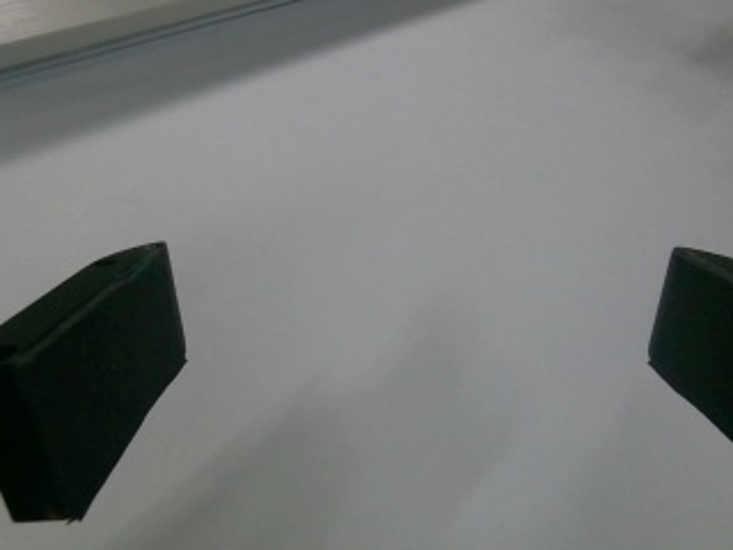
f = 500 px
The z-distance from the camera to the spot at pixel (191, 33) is 24.0 centimetres.
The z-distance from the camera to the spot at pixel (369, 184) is 20.0 centimetres.
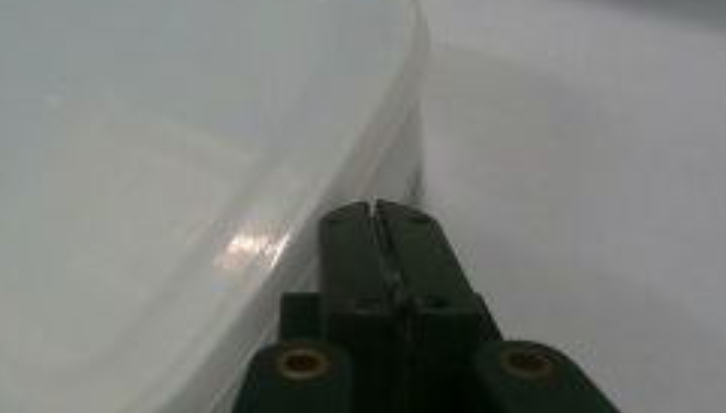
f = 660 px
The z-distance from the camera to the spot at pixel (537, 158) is 17.6 centimetres.
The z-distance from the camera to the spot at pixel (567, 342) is 14.9 centimetres.
